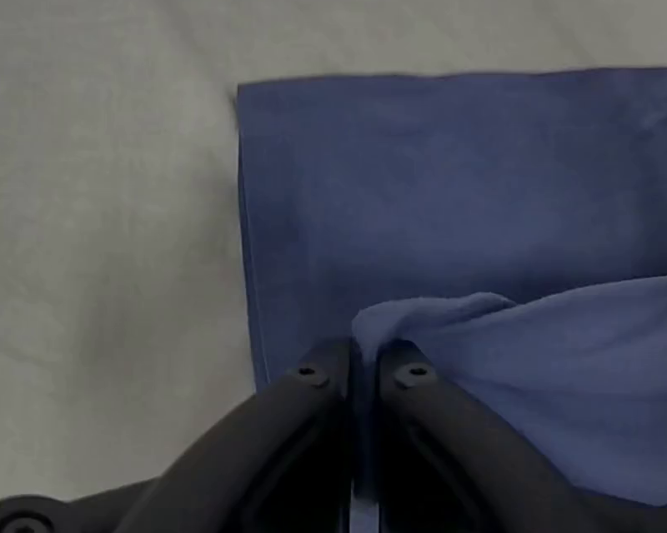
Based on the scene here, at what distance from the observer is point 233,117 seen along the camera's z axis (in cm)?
22.7

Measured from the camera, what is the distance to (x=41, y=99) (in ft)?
0.730

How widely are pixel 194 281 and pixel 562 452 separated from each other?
15.6cm

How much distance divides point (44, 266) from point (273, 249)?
102mm

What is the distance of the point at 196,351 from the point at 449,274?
10.5 cm

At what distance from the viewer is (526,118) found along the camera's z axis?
238 mm

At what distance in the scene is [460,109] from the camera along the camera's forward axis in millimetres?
237

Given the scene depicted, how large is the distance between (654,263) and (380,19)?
22.1cm

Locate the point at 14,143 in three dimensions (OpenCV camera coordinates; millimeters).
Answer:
(-169, -53, 209)

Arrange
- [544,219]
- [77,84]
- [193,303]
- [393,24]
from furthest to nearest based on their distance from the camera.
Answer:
[393,24], [77,84], [544,219], [193,303]

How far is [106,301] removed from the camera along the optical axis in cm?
18.2

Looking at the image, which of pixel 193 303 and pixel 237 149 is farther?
pixel 237 149

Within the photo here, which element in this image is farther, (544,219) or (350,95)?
(350,95)

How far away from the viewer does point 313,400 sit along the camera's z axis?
0.092 metres

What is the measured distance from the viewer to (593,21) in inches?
11.93

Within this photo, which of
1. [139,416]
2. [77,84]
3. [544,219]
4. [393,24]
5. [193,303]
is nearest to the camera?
[139,416]

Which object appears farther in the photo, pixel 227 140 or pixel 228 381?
pixel 227 140

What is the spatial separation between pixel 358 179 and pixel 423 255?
1.83 inches

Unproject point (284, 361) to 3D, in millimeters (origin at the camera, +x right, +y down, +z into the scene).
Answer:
(-18, 35, 174)

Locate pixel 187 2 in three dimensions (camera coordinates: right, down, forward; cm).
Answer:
(-10.1, -16.9, 26.9)

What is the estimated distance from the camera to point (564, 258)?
200 millimetres

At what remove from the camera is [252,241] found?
7.76 inches

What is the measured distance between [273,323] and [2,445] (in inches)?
4.76
